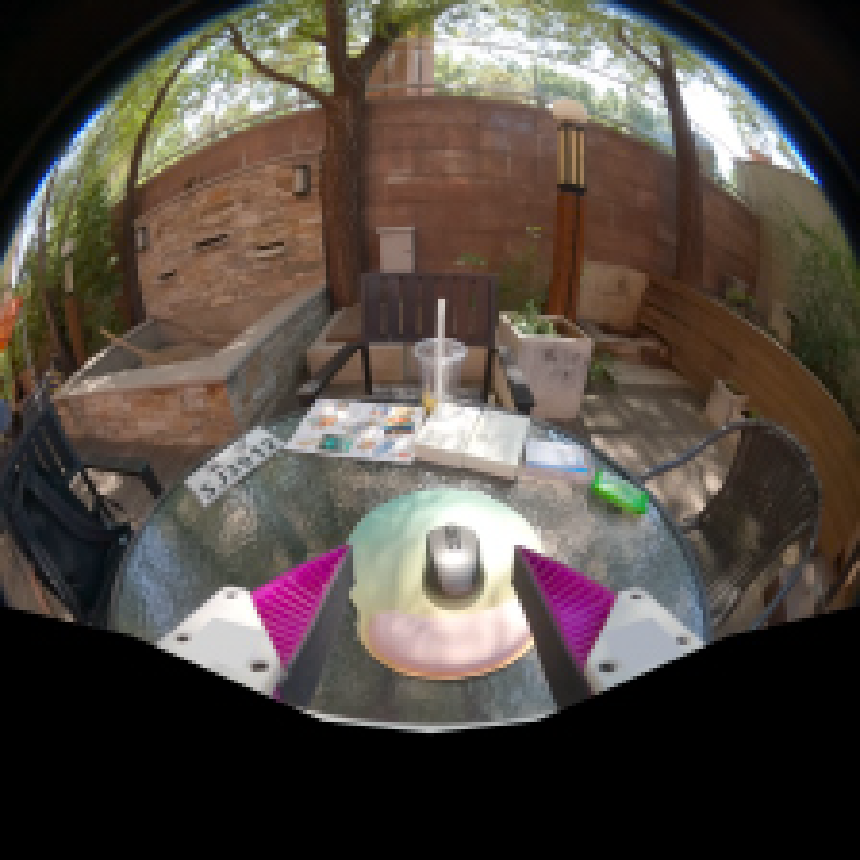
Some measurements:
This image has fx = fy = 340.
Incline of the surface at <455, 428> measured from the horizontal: 1 deg
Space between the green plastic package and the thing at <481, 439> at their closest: 110 mm
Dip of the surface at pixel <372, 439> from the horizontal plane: 1 deg
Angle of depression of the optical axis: 36 deg
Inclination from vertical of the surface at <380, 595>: 88 deg
